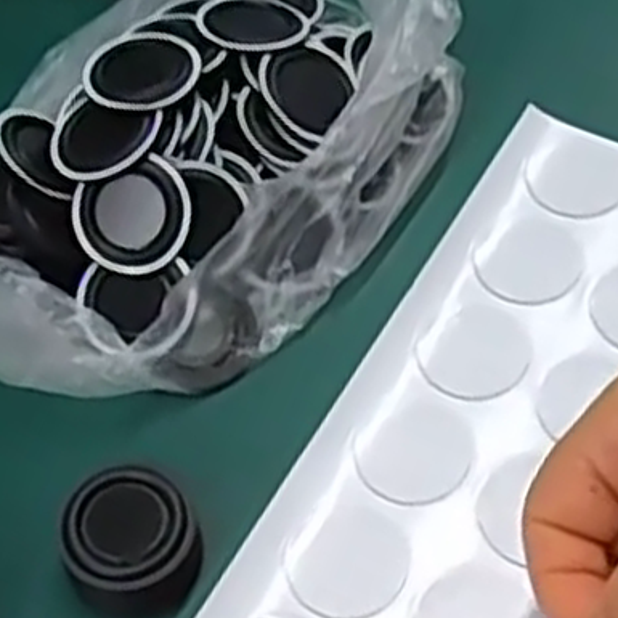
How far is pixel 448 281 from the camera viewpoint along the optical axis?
40.0 cm

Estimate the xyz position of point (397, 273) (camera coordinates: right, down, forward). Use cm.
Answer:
(3.0, -1.2, 40.1)

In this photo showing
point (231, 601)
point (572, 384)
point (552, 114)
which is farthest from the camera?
point (552, 114)

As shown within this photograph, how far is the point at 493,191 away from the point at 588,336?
0.210 feet

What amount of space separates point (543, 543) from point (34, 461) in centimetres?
16.2

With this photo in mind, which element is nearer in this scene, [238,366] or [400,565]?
[400,565]

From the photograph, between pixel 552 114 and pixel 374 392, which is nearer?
pixel 374 392

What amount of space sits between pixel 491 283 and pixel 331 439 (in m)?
0.080

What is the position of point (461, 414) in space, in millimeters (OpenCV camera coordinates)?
(47, 33, 372)

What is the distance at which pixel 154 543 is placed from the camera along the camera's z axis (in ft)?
1.081

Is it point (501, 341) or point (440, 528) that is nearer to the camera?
point (440, 528)

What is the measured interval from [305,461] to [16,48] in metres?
0.220

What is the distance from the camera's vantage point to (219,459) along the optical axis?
1.199 ft

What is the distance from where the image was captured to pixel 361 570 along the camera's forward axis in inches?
13.53

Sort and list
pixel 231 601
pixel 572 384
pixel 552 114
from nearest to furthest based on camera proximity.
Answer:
pixel 231 601 < pixel 572 384 < pixel 552 114

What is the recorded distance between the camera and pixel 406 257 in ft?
1.332

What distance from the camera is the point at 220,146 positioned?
40.3 cm

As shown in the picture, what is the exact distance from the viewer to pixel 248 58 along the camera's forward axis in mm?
408

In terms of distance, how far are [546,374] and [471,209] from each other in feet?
0.224

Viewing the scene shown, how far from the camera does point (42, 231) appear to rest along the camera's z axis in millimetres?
388

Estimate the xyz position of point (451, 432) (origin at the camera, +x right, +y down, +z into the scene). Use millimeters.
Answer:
(44, 38, 367)

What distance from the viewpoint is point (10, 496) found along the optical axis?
1.188ft

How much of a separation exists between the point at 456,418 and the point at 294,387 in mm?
52
